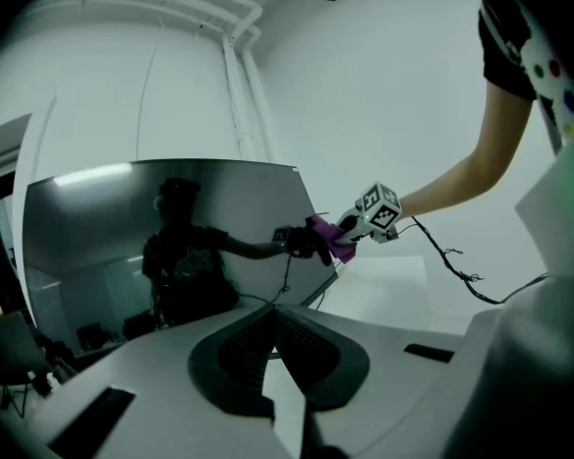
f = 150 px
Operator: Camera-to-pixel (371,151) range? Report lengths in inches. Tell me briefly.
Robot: Pixel (371,151) sits about 26.2 in away.
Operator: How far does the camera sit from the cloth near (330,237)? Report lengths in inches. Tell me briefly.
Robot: I'd say 16.4 in.
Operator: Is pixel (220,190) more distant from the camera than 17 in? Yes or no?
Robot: no
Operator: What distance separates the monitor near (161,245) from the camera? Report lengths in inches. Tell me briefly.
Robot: Roughly 7.0 in.
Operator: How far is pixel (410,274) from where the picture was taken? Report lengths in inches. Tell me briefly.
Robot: Close to 19.8 in.
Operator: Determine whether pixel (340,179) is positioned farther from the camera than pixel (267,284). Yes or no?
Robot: yes
